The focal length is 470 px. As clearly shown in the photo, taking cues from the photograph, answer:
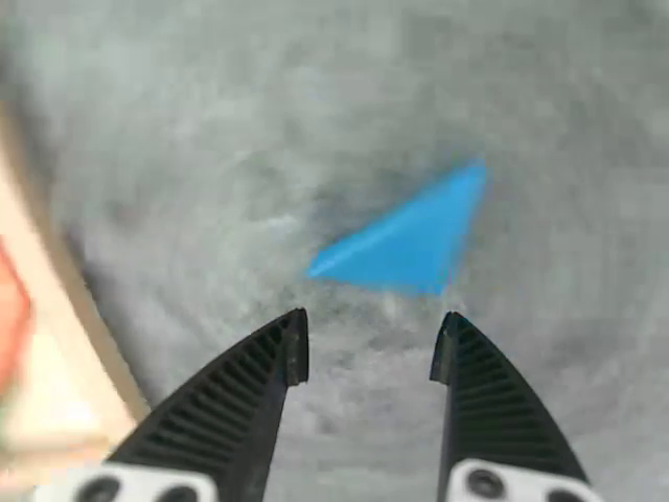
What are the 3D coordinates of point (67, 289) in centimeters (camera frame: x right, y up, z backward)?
(-7.1, -1.2, -12.9)

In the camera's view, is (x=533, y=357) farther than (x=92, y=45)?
Yes

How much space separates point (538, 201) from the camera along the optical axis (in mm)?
122

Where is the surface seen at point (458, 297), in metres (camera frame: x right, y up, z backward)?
(0.036, -0.015, -0.134)

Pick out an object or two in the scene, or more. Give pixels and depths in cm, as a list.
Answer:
- light blue triangle (408, 241): 11.3 cm

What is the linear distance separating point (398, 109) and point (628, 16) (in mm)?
53

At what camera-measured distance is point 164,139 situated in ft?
0.389

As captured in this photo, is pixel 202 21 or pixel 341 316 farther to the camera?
pixel 341 316

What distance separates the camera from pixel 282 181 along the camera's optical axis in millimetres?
122

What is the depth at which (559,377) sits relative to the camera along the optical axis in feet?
0.472

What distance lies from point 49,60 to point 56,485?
0.307 ft

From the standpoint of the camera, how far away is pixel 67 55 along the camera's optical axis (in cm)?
11.2

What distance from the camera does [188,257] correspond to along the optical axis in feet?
0.433

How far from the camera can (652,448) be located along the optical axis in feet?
0.506

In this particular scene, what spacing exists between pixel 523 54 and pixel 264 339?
0.289 feet

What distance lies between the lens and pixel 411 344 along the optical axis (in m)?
0.140

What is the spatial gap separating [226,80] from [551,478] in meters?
0.103
